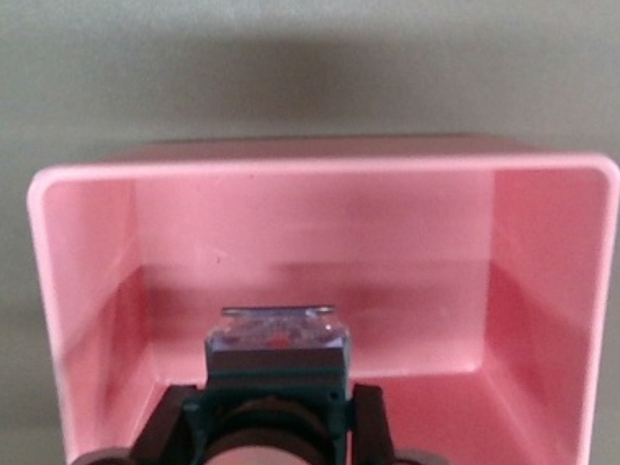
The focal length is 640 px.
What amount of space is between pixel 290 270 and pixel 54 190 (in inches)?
3.98

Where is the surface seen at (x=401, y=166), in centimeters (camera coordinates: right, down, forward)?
(2.3, -1.7, 15.8)

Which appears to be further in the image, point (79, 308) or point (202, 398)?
point (79, 308)

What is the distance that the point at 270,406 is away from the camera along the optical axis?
0.448 feet

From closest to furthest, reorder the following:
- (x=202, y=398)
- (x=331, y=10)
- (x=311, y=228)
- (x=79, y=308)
(x=202, y=398) < (x=79, y=308) < (x=331, y=10) < (x=311, y=228)

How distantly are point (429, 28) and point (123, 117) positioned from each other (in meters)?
0.11

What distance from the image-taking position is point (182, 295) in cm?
23.5

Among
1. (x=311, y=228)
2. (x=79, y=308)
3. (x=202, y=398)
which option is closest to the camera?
(x=202, y=398)

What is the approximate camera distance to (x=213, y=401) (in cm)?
14.5

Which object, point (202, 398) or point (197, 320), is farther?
point (197, 320)

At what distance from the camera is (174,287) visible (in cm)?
23.4

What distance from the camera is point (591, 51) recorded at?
8.53 inches

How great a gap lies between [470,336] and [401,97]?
3.80 inches

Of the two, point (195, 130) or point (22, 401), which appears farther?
point (22, 401)

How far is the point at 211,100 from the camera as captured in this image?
21.5cm

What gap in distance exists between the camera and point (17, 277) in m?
0.23

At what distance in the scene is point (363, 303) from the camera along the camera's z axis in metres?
0.24

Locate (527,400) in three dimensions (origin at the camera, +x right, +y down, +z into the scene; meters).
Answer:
(0.073, 0.056, 0.215)

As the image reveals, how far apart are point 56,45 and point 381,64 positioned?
0.11 metres

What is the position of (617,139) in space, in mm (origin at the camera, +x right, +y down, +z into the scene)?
(112, -34, 227)

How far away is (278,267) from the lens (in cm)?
23.3

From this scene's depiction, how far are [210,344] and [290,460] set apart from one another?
0.04 m

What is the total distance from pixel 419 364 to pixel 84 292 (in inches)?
5.25
